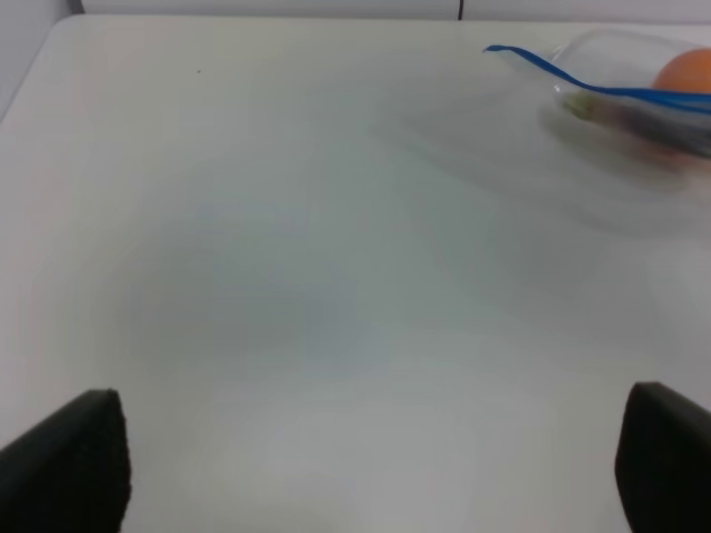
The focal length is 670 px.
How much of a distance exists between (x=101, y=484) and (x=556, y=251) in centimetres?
37.1

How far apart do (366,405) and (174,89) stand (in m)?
0.345

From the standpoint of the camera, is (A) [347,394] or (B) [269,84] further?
(B) [269,84]

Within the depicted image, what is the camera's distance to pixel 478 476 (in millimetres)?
329

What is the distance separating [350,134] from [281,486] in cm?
29.2

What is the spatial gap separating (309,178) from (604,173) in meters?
0.218

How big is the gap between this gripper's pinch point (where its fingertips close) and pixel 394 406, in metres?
0.231

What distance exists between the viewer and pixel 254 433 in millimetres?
344

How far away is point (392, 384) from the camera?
0.360 metres

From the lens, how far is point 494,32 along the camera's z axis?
0.646 meters

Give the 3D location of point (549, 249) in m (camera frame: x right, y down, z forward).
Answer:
(0.122, -0.014, 0.440)

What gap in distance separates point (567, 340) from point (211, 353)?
201 mm

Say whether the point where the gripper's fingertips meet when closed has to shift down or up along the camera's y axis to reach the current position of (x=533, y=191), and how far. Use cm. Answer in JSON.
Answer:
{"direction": "up", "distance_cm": 8.7}

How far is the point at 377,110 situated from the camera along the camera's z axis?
1.808ft

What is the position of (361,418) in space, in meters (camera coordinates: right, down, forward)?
(0.000, 0.076, 0.347)

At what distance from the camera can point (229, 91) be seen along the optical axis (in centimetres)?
56.3

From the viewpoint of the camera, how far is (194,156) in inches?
19.79

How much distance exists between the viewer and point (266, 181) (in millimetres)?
484

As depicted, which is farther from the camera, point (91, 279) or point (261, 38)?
point (261, 38)

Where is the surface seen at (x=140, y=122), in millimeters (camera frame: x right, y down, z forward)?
(-172, -116, 530)

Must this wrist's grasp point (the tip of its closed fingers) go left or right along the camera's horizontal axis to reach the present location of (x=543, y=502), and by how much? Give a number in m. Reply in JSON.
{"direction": "right", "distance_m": 0.083}

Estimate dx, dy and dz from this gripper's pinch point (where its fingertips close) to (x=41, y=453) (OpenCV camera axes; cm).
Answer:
(-4.9, -0.4, -2.7)

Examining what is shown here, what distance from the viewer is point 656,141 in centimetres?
52.7

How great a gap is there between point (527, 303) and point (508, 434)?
0.094 m
